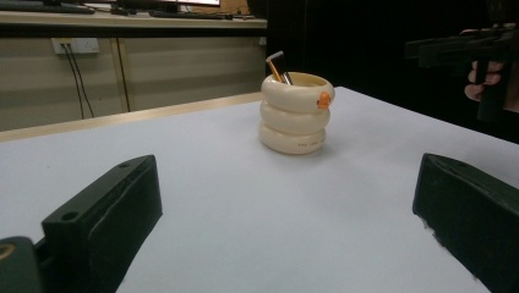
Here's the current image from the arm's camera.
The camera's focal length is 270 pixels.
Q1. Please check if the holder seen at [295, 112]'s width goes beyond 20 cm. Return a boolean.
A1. False

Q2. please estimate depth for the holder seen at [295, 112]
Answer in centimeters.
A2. 35 cm

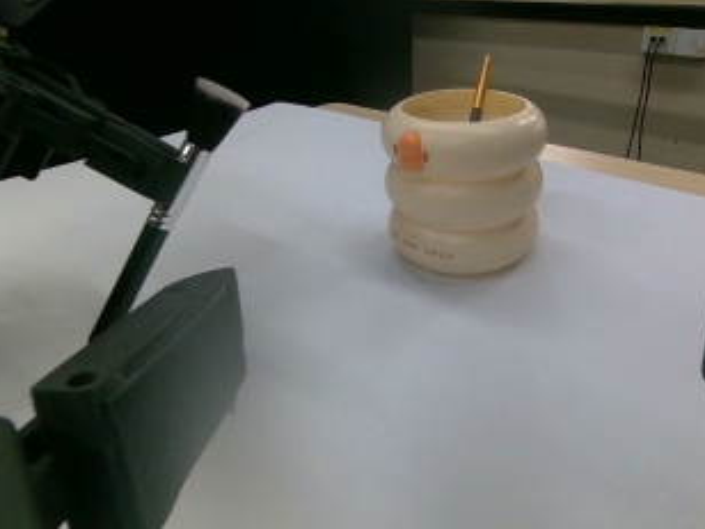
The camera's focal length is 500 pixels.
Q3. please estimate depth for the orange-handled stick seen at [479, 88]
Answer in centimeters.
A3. 33 cm

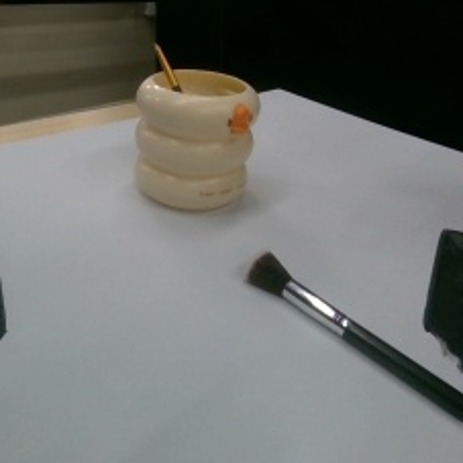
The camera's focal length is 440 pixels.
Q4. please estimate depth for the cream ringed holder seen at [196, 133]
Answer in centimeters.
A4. 34 cm

